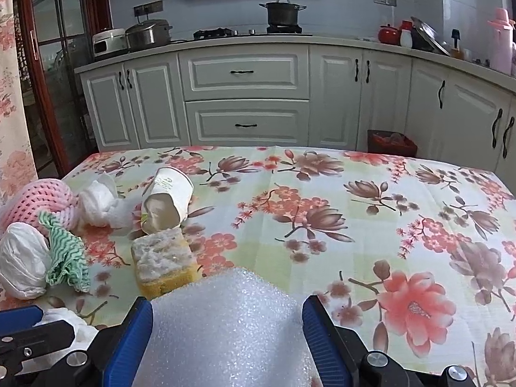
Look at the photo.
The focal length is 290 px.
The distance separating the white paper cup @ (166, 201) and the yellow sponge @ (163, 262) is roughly 8 centimetres.
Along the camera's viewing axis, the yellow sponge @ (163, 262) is 23 centimetres out.
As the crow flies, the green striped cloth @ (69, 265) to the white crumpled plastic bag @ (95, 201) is 9 centimetres.
